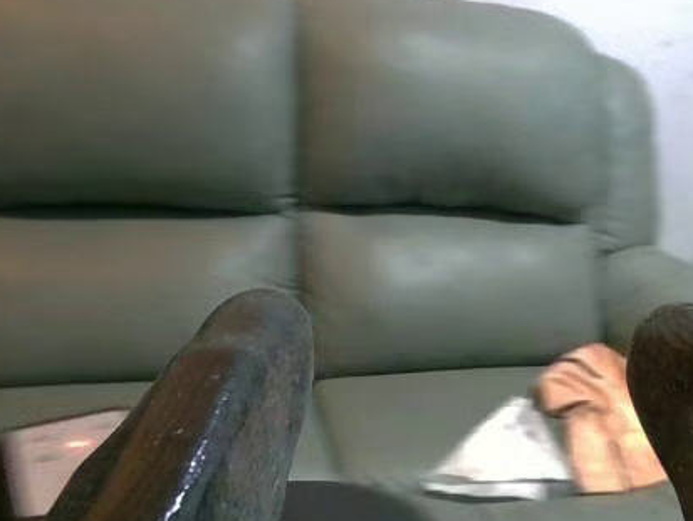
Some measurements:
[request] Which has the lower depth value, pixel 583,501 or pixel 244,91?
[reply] pixel 583,501
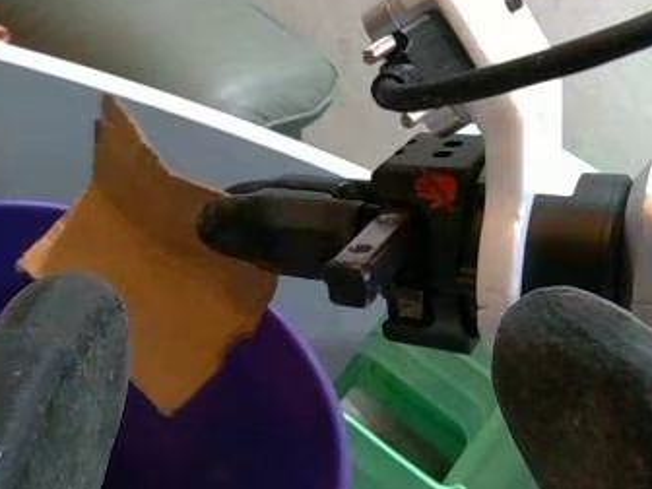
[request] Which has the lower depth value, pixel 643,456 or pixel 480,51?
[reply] pixel 643,456
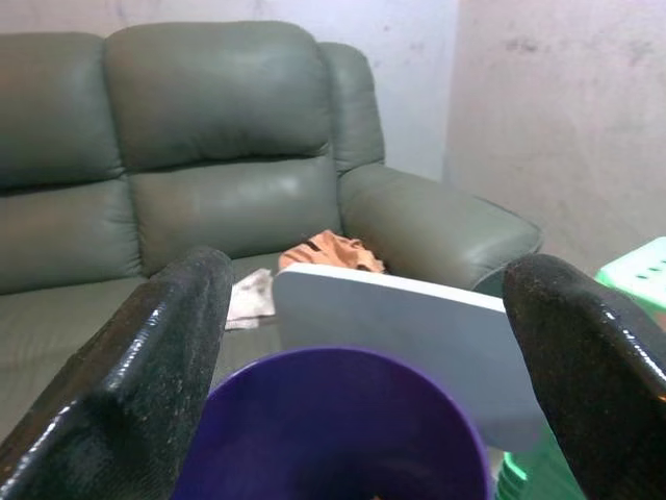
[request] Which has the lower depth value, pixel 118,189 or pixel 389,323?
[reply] pixel 389,323
